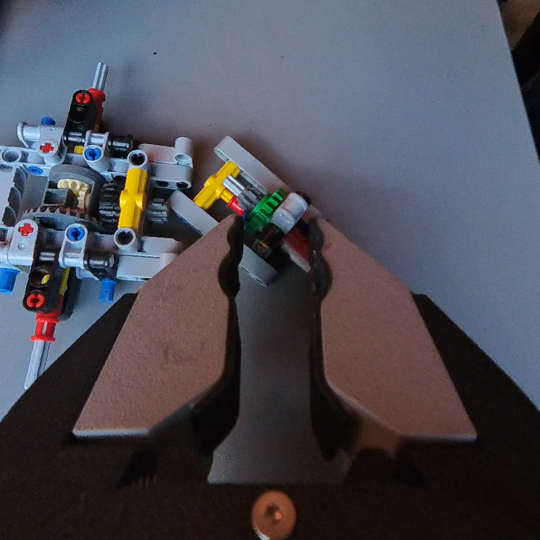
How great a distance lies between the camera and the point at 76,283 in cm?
15.0

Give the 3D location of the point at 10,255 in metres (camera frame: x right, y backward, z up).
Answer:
(-0.087, -0.128, 0.005)

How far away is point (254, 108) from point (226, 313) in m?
0.128

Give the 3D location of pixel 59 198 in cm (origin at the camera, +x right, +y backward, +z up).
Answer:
(-8.0, -14.3, 2.8)

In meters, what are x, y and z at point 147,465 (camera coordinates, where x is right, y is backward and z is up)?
(-0.021, -0.065, -0.033)

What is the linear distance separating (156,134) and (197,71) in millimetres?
40

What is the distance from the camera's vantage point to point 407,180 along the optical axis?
182 millimetres

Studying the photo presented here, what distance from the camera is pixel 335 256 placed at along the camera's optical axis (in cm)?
10.7

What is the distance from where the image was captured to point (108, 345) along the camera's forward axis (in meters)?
0.081

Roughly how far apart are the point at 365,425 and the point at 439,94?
0.634ft

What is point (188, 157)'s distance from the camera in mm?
152

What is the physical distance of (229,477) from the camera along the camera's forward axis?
145 millimetres

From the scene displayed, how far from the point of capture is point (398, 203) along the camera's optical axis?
0.179m

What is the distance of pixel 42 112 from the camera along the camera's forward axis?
16.7 cm

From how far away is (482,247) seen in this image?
17.9 centimetres
